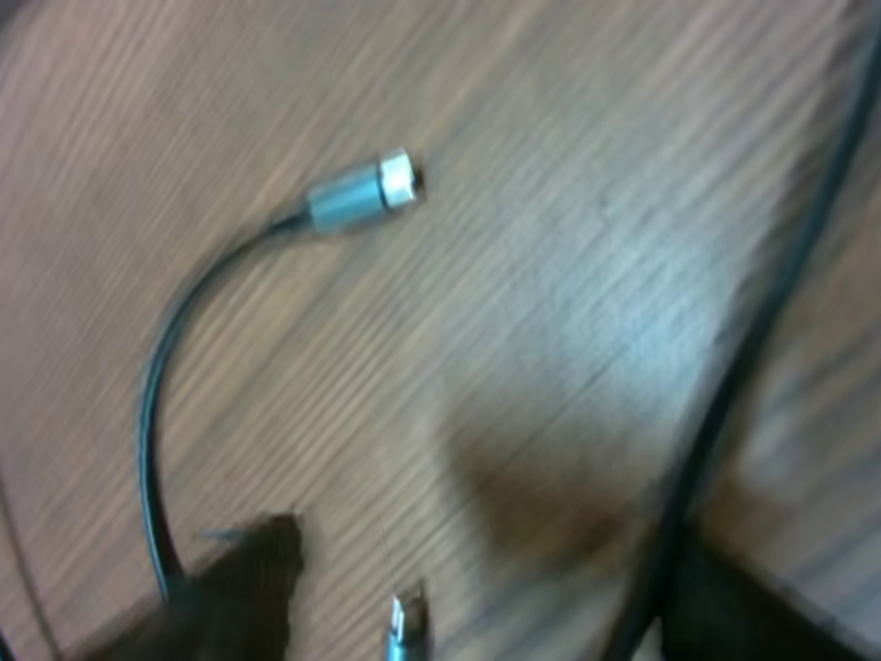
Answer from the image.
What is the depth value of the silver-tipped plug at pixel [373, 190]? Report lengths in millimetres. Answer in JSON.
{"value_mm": 142}

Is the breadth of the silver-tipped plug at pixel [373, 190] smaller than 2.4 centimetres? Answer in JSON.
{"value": true}

